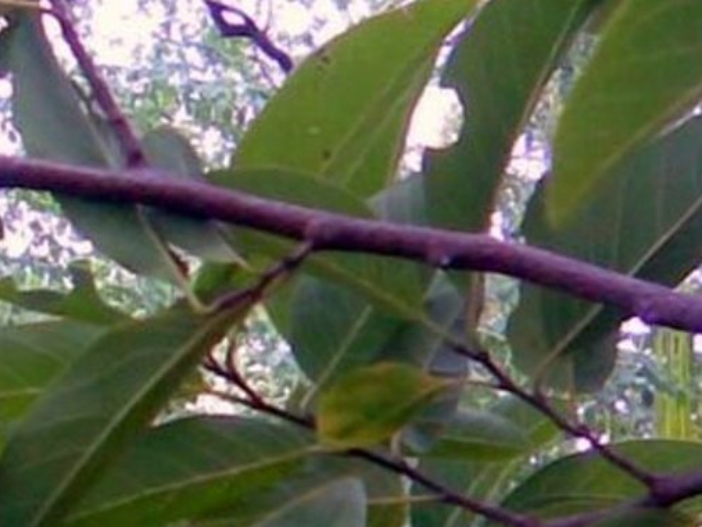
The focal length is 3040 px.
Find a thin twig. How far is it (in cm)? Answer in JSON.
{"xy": [557, 415], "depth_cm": 118.8}
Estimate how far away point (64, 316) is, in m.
1.20
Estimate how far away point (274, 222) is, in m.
1.07
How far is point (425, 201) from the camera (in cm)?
118.6
